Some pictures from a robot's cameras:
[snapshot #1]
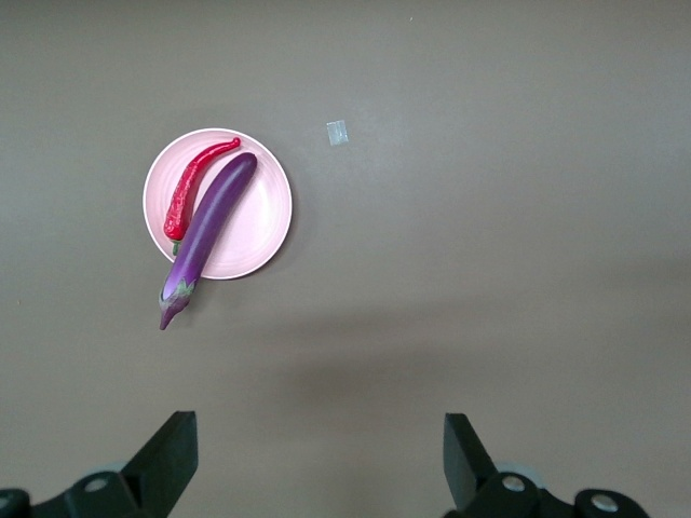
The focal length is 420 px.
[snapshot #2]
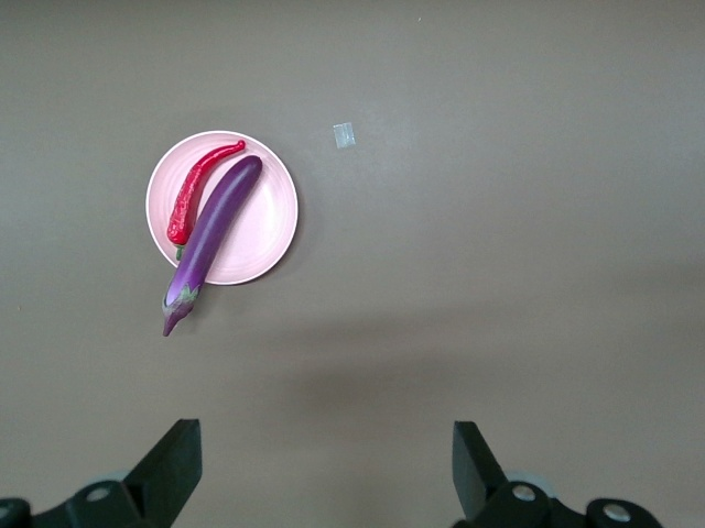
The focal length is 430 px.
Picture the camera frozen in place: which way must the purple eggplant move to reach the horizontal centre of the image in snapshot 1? Right.
